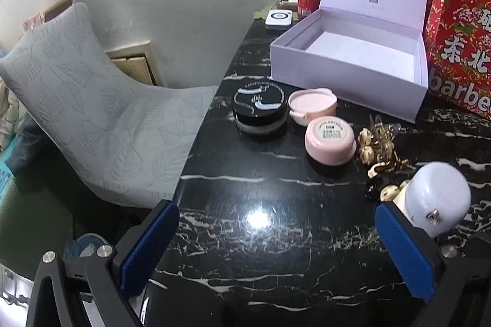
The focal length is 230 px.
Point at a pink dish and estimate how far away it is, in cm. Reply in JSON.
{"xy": [312, 105], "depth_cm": 27.7}
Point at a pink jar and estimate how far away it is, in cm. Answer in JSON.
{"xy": [330, 141], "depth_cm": 22.0}
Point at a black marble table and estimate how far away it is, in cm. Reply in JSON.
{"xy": [247, 260], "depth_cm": 17.5}
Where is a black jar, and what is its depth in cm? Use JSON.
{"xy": [261, 108], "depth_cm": 25.9}
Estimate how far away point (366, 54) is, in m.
0.404
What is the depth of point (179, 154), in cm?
61.6
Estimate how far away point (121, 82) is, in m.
0.692
